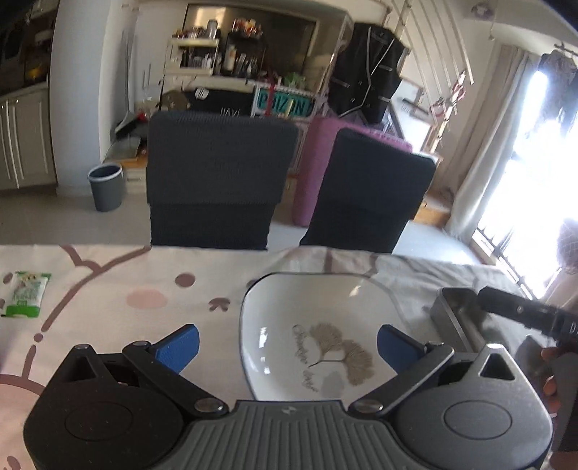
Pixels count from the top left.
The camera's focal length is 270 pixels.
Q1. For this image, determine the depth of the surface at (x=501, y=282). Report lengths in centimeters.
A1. 52.8

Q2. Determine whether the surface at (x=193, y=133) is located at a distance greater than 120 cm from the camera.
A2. Nope

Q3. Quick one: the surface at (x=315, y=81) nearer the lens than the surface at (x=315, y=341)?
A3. Nope

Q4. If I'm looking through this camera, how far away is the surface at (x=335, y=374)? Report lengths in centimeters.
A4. 28.1

